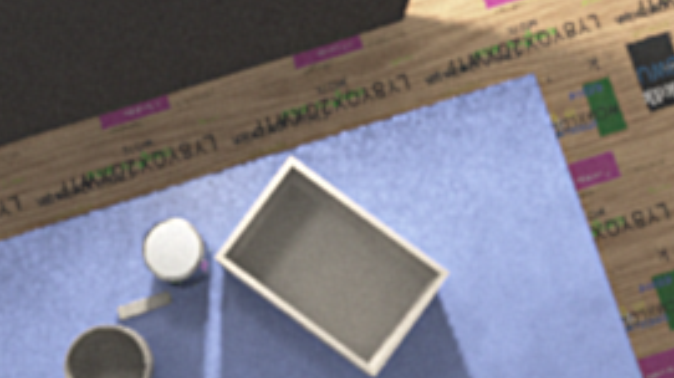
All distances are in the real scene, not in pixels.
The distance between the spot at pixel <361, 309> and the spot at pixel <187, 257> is 9.0 inches.
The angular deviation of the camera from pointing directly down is 10 deg.
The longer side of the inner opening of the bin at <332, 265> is 7.8 inches.
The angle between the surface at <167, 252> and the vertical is 90 deg.
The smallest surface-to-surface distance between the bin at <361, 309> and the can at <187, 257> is 0.5 inches.
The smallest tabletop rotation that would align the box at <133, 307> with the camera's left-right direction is 19 deg.
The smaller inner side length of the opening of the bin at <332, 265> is 4.9 inches.
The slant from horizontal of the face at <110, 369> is 1 deg.
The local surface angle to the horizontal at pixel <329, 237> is 0 deg.
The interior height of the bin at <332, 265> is 4.6 inches.
